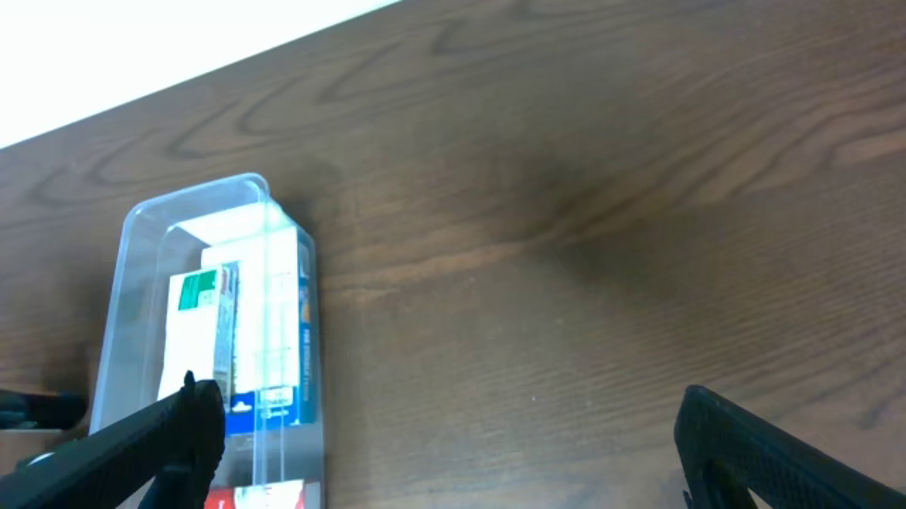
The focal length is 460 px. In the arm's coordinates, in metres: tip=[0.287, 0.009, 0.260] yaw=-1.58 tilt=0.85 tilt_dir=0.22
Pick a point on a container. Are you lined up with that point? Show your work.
Container: at (218, 212)
Where the gripper would land if lowered straight down: (541, 437)
Error right in the image ≈ -0.255 m
Error up in the image ≈ 0.176 m
Image right, in the arm's axes = (cos(yaw), sin(yaw)) = (cos(-1.58), sin(-1.58)) = (-0.009, -1.000)
Image up, in the arm's axes = (-sin(yaw), cos(yaw)) = (1.000, -0.009)
Move = error right × image right + error up × image up = -0.255 × (-0.009, -1.000) + 0.176 × (1.000, -0.009) = (0.178, 0.253) m
New position = tip + move = (0.287, 0.009) + (0.178, 0.253) = (0.465, 0.262) m
Distance to move = √(0.178² + 0.253²) = 0.309 m
Lined up (within 0.02 m)? 0.309 ≥ 0.02, so no
